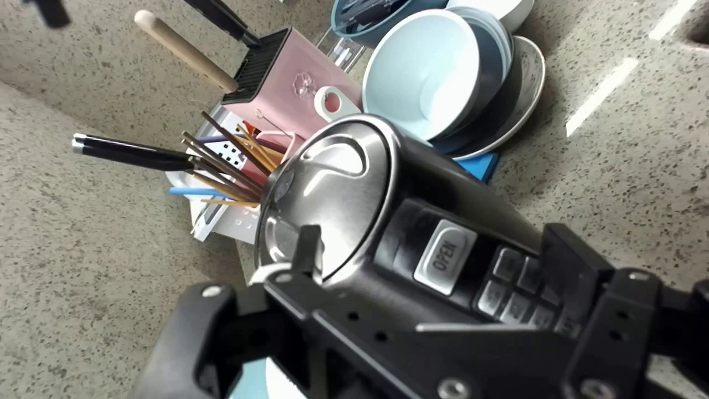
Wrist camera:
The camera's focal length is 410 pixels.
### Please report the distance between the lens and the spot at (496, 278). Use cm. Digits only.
16.6

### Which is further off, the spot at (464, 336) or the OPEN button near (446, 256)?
OPEN button near (446, 256)

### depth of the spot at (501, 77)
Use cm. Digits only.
41.4

